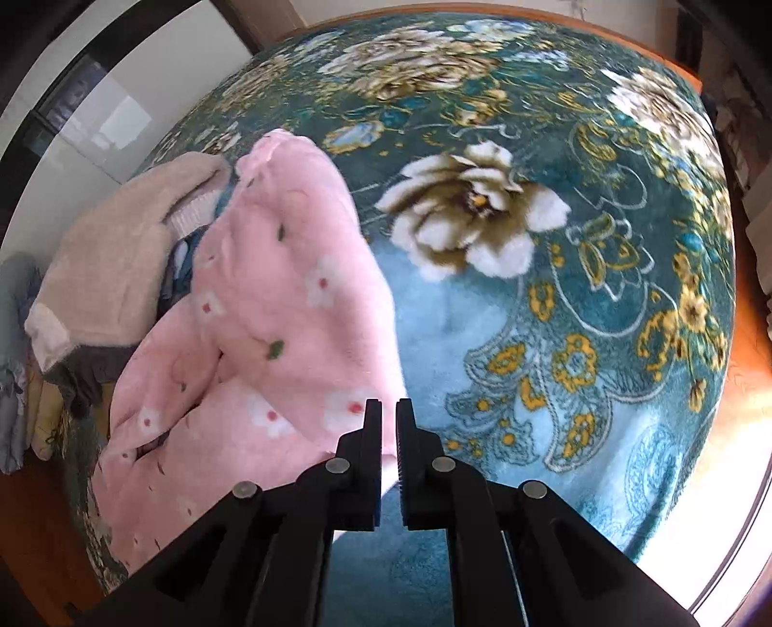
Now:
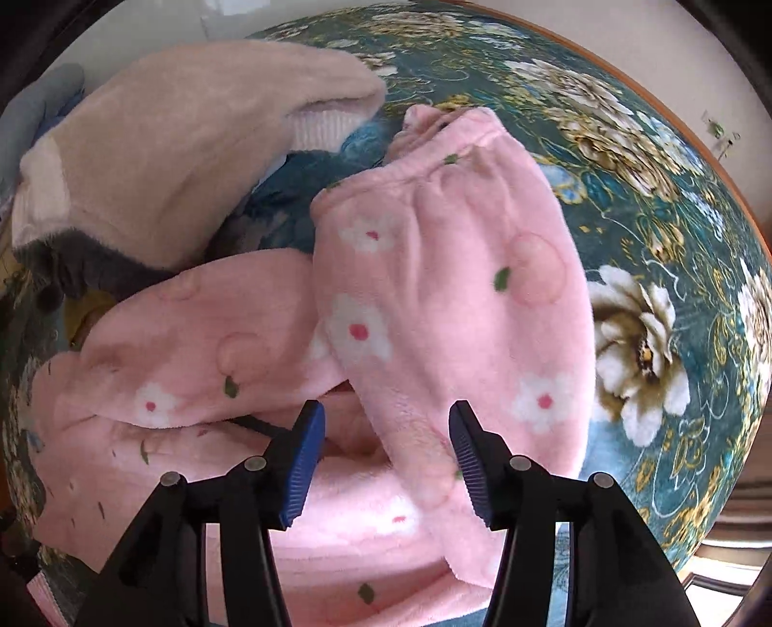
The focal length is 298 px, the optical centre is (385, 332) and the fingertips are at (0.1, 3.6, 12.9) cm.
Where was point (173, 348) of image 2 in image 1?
[149, 382]
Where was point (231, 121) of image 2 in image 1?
[135, 243]
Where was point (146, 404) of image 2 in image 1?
[144, 421]
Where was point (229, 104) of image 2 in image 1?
[130, 233]
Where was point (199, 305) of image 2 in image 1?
[155, 350]
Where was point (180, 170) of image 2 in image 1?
[120, 285]
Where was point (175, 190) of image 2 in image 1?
[122, 297]
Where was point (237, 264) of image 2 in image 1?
[166, 317]
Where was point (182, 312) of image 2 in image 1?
[148, 359]
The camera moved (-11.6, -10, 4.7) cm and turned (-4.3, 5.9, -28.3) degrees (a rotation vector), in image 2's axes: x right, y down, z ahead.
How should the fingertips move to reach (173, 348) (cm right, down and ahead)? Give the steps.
In image 1: (149, 382)
Lens distortion: too large to triangulate
Depth ≈ 14.6 cm
Right of the camera ≈ -12.8 cm
Down from the camera ≈ 1.0 cm
Offset = (right, down, depth) − fingertips = (-12.8, 1.0, 14.6) − (0.1, 3.6, 12.9) = (-12.9, -2.6, 1.7) cm
Between the fingers? no
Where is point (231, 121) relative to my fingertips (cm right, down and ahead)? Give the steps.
In image 1: (135, 243)
Lens distortion: too large to triangulate
Depth ≈ 16.1 cm
Right of the camera ≈ -11.8 cm
Down from the camera ≈ -16.1 cm
Offset = (right, down, depth) − fingertips = (-11.8, -16.1, 16.1) − (0.1, 3.6, 12.9) = (-11.9, -19.7, 3.2) cm
Between the fingers? no
